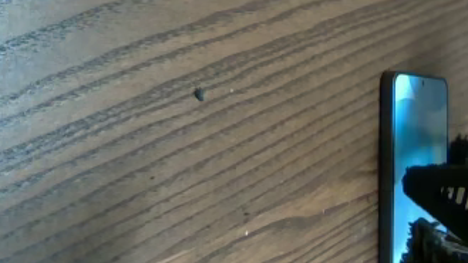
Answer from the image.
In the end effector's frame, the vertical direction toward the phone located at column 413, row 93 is down.
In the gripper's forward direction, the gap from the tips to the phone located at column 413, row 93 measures 17.0 cm.
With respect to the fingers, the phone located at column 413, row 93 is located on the right.
